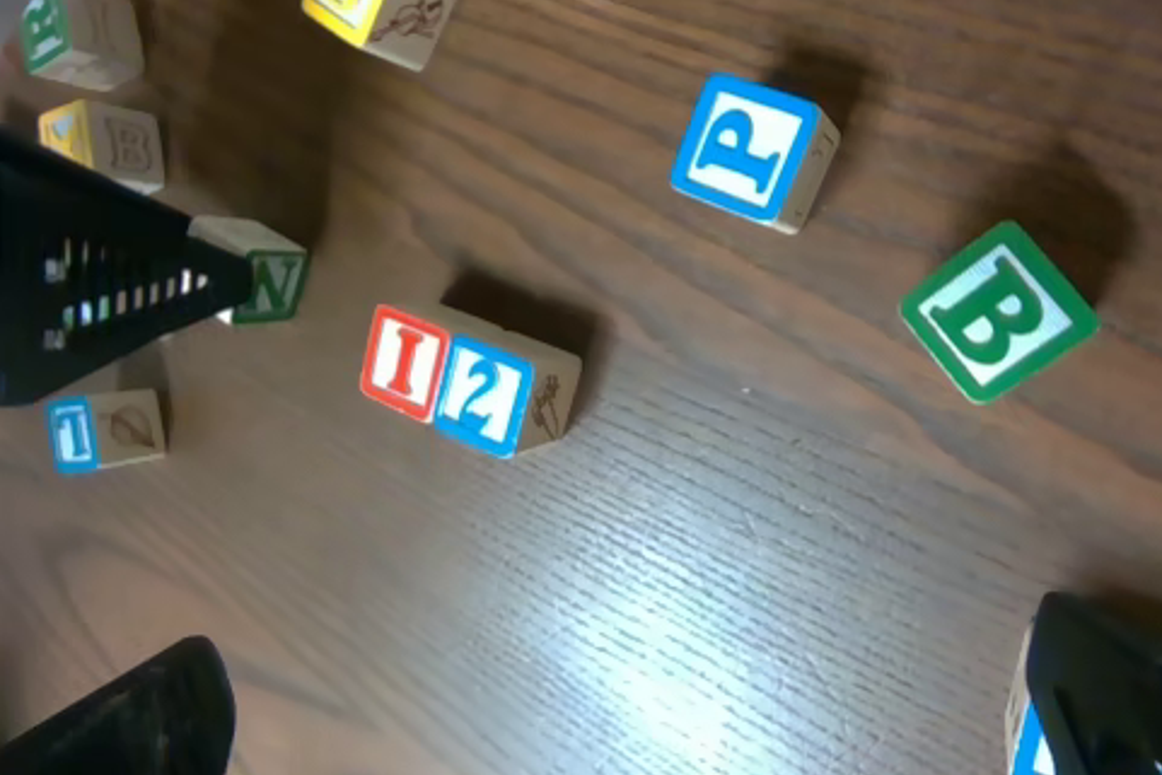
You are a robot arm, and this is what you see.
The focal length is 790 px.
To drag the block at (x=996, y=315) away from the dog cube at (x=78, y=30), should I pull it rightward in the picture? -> yes
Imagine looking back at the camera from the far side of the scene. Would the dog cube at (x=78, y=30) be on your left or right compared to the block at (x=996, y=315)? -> right
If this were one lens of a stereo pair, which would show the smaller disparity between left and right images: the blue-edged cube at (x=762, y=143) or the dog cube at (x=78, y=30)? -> the dog cube
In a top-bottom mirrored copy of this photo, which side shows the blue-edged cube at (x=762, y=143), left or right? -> right
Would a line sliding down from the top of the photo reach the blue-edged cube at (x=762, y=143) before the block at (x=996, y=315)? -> yes
